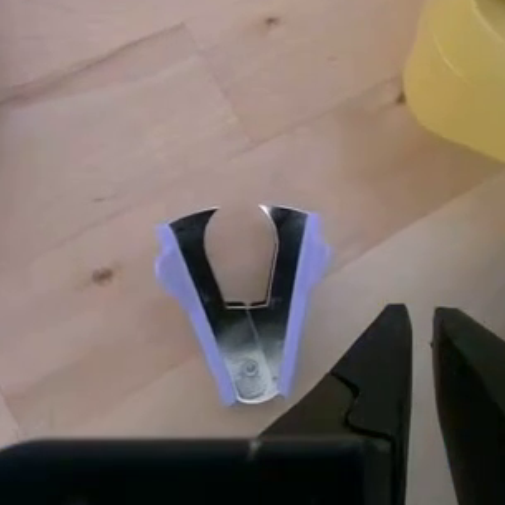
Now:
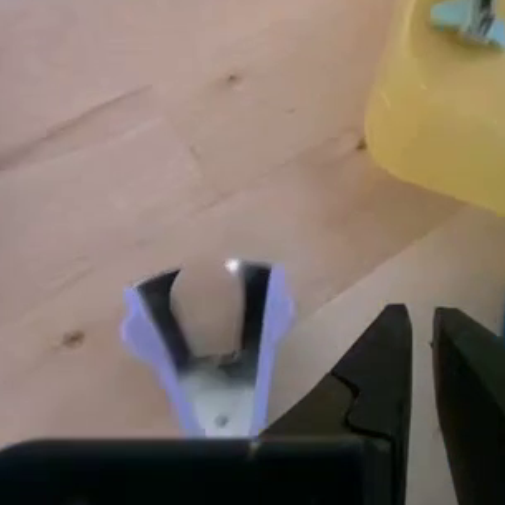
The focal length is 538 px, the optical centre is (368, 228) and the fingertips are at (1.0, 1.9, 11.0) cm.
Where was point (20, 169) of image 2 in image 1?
[53, 101]
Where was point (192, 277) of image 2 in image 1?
[227, 219]
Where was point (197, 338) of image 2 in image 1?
[229, 283]
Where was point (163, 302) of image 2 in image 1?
[197, 242]
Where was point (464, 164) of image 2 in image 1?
out of view
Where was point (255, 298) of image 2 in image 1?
[288, 246]
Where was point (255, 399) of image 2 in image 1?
[285, 350]
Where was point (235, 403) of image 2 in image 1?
[265, 350]
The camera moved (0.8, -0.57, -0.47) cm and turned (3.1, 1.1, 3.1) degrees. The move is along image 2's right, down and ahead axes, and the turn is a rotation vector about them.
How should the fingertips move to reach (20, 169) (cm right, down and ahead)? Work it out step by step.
In image 1: (53, 101)
Lens distortion: small
Corrected for the turn = (53, 101) rotated by (-3.1, -1.1, -3.1) degrees = (37, 148)
Disparity in y = 148 - 169 = -21 px
Pixels from centre = 148 - 228 = -80 px
Depth = (focal length * move down - pixels from centre * move ahead) / disparity = (538 * (-0.57) - (-80) * (-0.47)) / (-21) = (-306.66 - 37.6) / (-21) = -344.26 / (-21) = 16.4 cm
Right of the camera = (x - centre x) * depth / focal length = (20 - 368) * 16.4 / 538 = -10.6 cm
Down from the camera = (y - centre y) * depth / focal length = (169 - 228) * 16.4 / 538 = -1.8 cm
Offset = (right, down, depth) - fingertips = (-10.6, -1.8, 16.4) - (1.0, 1.9, 11.0) = (-11.6, -3.7, 5.4) cm
Between the fingers? no
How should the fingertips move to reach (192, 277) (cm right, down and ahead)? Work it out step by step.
In image 1: (227, 219)
Lens distortion: small
Corrected for the turn = (227, 219) rotated by (-3.1, -1.1, -3.1) degrees = (216, 256)
Disparity in x = 216 - 192 = 24 px
Pixels from centre = 216 - 368 = -152 px
Depth = (focal length * move right - pixels from centre * move ahead) / disparity = (538 * 0.8 - (-152) * (-0.47)) / 24 = (430.4 - 71.44) / 24 = 358.96 / 24 = 15.0 cm
Right of the camera = (x - centre x) * depth / focal length = (192 - 368) * 15.0 / 538 = -4.9 cm
Down from the camera = (y - centre y) * depth / focal length = (277 - 228) * 15.0 / 538 = 1.4 cm
Offset = (right, down, depth) - fingertips = (-4.9, 1.4, 15.0) - (1.0, 1.9, 11.0) = (-5.9, -0.5, 4.0) cm
Between the fingers? no
